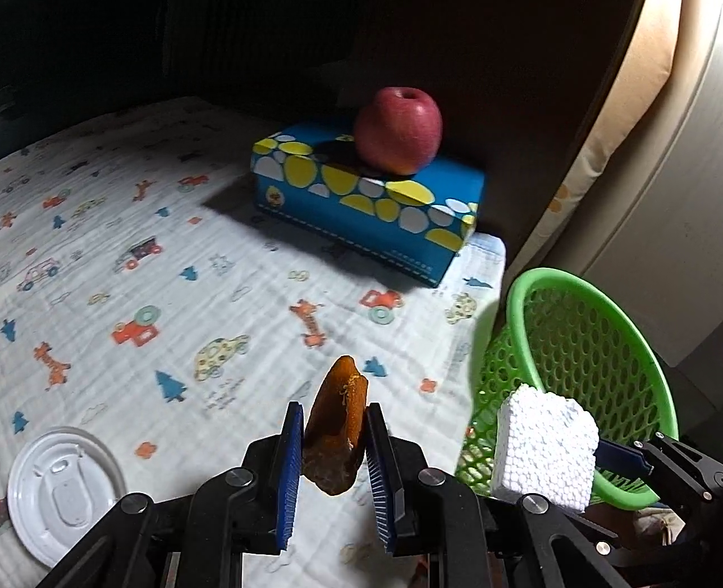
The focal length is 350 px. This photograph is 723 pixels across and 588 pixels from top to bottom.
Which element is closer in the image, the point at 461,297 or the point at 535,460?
the point at 535,460

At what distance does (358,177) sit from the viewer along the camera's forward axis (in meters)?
0.296

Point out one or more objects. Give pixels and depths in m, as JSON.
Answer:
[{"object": "blue patterned tissue box", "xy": [371, 208], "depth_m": 0.307}, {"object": "foam block", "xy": [545, 450], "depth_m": 0.138}, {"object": "red apple", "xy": [399, 130], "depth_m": 0.269}, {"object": "white plastic lid", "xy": [62, 490], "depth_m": 0.131}]

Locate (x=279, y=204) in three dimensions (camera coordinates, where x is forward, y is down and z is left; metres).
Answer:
(0.356, -0.098, 0.086)

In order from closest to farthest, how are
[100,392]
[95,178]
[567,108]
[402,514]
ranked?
[402,514] → [100,392] → [567,108] → [95,178]

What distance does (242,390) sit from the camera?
8.84 inches

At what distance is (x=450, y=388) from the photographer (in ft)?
0.849

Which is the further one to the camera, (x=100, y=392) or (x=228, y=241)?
(x=228, y=241)

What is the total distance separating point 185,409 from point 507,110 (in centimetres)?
43.7

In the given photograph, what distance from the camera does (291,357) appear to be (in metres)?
0.253

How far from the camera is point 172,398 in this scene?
205 mm

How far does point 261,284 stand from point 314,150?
143 millimetres

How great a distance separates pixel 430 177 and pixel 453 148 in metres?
0.107

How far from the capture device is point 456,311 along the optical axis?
1.076 ft

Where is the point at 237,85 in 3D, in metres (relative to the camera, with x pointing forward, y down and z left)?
(0.602, -0.448, 0.247)

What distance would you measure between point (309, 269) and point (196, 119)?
1.498 ft

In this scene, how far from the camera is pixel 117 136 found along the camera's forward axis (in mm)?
448

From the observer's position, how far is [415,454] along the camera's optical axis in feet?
0.290
